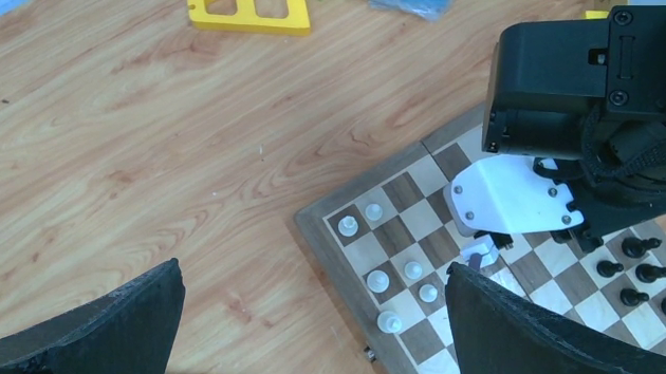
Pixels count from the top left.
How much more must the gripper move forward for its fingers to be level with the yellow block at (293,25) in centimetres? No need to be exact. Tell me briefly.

About 38 centimeters.

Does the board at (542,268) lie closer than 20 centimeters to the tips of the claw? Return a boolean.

False

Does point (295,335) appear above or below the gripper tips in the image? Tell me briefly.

In the image, point (295,335) is below the gripper tips.

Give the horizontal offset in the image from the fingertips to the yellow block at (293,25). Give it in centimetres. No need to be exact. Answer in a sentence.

My estimate is 3 centimeters left.

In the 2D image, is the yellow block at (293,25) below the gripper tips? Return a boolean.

False.

